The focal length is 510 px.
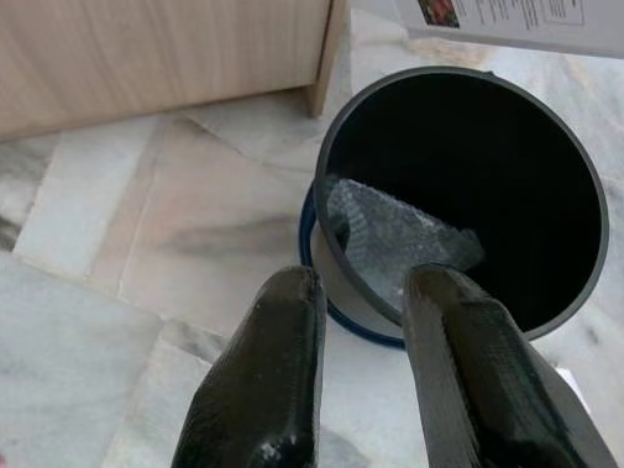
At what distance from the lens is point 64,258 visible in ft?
2.29

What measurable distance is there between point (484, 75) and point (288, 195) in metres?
0.34

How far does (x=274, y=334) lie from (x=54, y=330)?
0.69m

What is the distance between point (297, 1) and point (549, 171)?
0.34 meters

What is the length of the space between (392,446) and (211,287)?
32.6 cm

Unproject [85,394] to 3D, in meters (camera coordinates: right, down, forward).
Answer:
(-0.289, 0.205, 0.645)

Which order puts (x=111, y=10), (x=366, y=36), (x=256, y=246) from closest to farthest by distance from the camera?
(x=111, y=10)
(x=256, y=246)
(x=366, y=36)

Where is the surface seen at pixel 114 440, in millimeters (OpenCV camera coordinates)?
(-248, 259, 632)

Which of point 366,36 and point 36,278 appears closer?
point 36,278

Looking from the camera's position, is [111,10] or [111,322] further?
[111,322]

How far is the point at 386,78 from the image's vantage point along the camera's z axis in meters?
0.51

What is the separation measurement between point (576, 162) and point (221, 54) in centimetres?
42.3

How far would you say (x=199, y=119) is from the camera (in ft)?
2.59

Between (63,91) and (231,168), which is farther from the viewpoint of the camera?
(231,168)

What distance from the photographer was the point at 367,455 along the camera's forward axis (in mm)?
653

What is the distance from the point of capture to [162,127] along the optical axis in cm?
77.6

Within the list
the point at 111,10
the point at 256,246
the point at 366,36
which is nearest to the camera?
the point at 111,10

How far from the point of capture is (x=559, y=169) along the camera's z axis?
21.27 inches

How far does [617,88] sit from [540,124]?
0.52m

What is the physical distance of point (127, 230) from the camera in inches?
28.36

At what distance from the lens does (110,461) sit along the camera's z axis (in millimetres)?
624

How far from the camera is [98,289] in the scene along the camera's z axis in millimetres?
690

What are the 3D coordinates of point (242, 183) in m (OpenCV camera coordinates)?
(-0.105, -0.076, 0.765)
